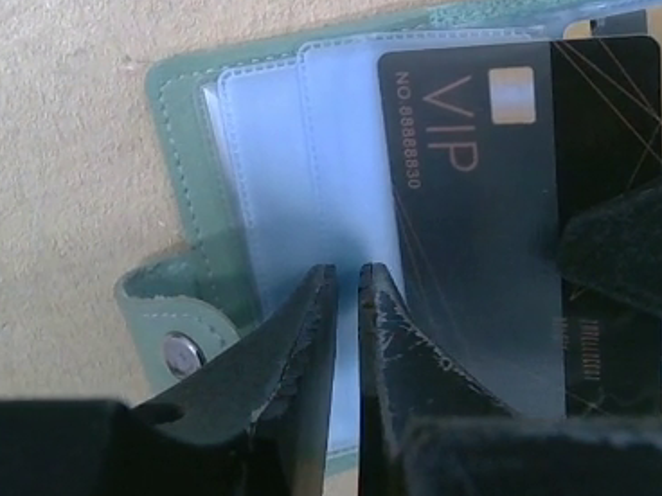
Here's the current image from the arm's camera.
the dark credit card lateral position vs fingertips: Right: 1.4 inches.
